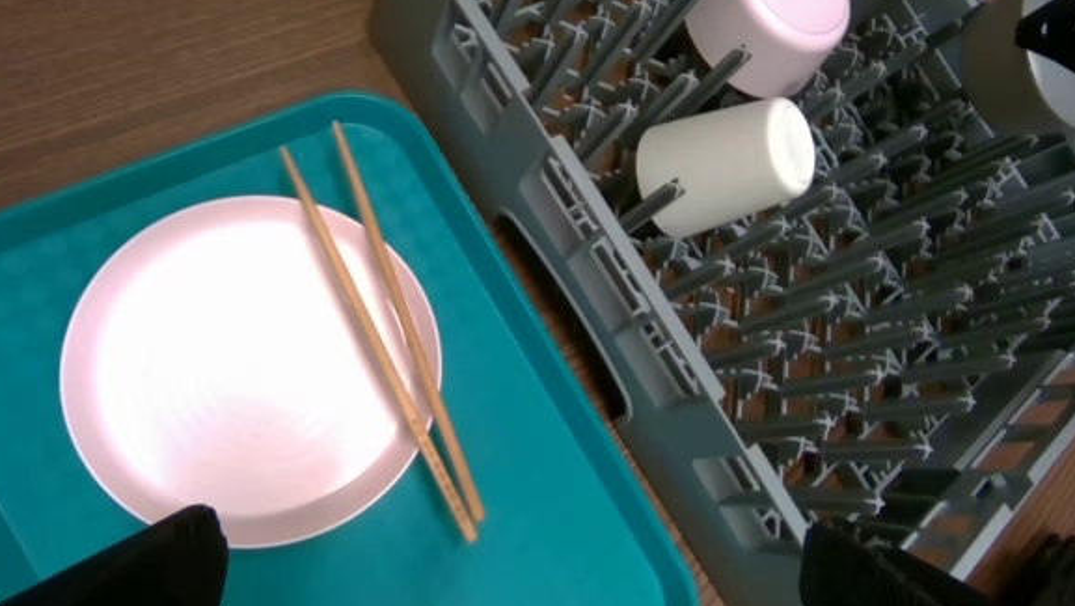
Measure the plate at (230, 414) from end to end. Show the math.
True size ≈ 17.9 cm
Endpoints: (141, 231), (291, 541)
Apparent size = √((291 - 141)² + (541 - 231)²) = 344 px
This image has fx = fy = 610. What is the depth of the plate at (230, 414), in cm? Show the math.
Depth = focal length × true size / apparent size = 610 × 17.9 / 344 = 31.7 cm
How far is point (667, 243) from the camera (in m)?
0.403
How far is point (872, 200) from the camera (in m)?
0.494
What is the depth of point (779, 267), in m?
0.454
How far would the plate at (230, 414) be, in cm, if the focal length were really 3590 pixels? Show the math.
Depth = focal length × true size / apparent size = 3590 × 17.9 / 344 = 186.8 cm
